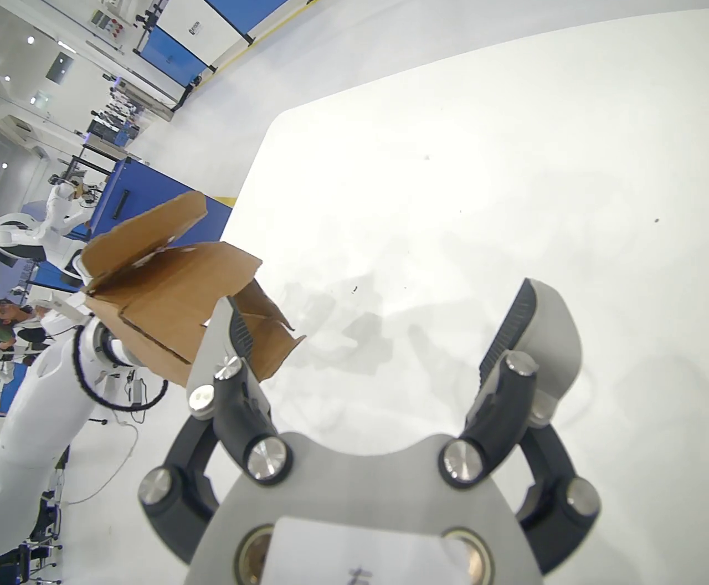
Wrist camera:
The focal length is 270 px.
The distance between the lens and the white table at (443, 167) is 34.5 cm.
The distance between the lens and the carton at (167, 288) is 16.8 cm.
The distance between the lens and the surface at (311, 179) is 50.8 cm.
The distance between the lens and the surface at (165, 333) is 15.1 cm.
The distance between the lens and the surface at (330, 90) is 193.5 cm.
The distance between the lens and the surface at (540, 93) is 30.0 cm.
